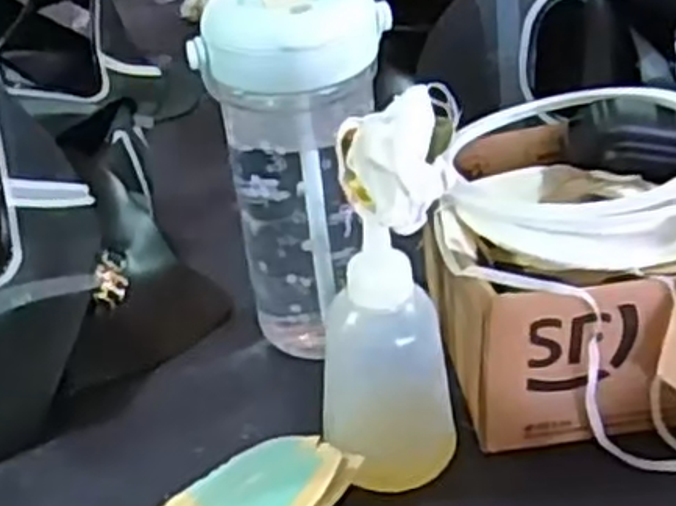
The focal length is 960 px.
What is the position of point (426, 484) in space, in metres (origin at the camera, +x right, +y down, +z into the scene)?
(0.044, 0.116, 0.484)

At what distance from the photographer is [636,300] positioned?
0.44 metres

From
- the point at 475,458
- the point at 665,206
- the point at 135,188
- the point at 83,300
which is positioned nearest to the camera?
the point at 665,206

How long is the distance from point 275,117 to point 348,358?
0.13 meters

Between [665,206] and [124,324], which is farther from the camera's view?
[124,324]

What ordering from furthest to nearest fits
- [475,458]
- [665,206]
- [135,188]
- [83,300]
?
[135,188] > [83,300] > [475,458] > [665,206]

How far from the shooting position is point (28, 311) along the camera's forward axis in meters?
0.54

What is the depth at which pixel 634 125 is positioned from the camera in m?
0.53

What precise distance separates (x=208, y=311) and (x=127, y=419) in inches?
3.42

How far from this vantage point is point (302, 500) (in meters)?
0.43

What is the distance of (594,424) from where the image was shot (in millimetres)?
479

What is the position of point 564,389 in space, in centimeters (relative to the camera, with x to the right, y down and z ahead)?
(10.9, 6.6, 47.0)

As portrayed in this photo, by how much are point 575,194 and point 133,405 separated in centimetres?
27.4

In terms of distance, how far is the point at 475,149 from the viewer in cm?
56.1

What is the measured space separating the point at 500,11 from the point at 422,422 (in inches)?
13.28

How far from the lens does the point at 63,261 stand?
23.14 inches

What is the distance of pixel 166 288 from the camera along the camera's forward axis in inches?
23.51

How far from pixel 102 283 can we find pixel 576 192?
0.29 m

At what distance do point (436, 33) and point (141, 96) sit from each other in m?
0.29

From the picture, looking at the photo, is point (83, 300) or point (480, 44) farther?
point (480, 44)

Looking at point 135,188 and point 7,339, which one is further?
point 135,188

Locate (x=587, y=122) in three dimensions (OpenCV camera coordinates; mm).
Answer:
(137, -72, 532)

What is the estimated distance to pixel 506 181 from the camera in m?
0.54
